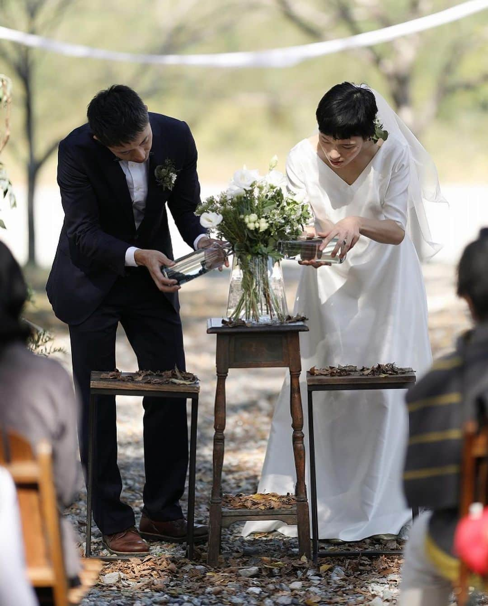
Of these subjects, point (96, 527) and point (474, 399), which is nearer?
point (474, 399)

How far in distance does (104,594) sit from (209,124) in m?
49.7

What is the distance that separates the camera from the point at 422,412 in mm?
4777

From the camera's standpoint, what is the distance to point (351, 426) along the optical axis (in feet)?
30.5

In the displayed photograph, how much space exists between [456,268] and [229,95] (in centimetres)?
5122

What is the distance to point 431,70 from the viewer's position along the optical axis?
101 feet

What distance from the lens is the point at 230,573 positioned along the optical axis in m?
7.93

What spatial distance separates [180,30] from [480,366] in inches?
1085

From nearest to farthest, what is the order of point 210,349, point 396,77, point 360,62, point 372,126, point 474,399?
point 474,399 < point 372,126 < point 210,349 < point 396,77 < point 360,62

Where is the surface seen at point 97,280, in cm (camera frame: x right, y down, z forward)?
(-67, -10, 845)

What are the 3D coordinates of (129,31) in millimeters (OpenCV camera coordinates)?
(-2479, -5901, 40125)

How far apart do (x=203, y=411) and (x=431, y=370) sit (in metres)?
10.2

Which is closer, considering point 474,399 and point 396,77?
point 474,399

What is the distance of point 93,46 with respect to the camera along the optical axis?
35.0 meters

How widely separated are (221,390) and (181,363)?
4.01 feet

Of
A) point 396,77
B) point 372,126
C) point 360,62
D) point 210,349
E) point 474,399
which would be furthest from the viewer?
point 360,62

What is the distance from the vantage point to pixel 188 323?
22125 millimetres

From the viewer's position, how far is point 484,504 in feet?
15.0

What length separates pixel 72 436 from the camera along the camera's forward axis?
490 centimetres

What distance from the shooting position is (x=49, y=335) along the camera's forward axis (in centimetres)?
1034

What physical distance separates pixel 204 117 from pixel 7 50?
1184 inches

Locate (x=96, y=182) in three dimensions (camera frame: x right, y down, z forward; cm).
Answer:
(-66, -54, 827)

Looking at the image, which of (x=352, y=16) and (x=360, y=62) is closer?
(x=352, y=16)
